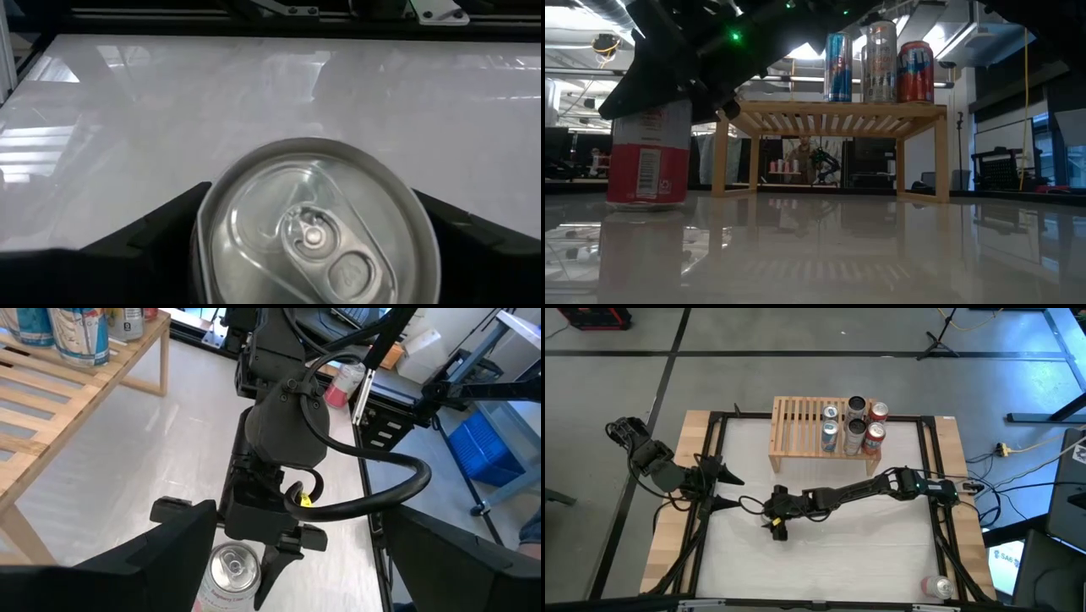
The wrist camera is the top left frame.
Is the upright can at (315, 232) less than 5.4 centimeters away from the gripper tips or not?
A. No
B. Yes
B
